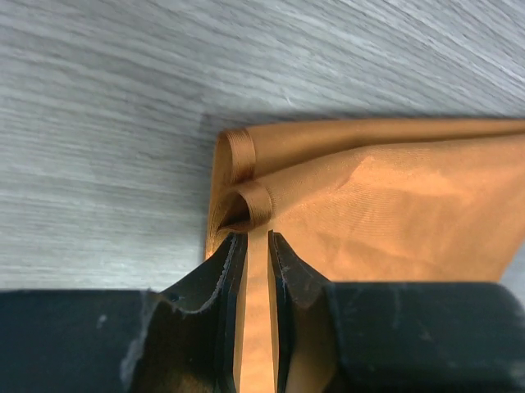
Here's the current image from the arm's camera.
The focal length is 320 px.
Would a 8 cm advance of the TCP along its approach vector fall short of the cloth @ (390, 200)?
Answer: No.
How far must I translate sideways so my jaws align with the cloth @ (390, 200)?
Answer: Right 3.0 in.
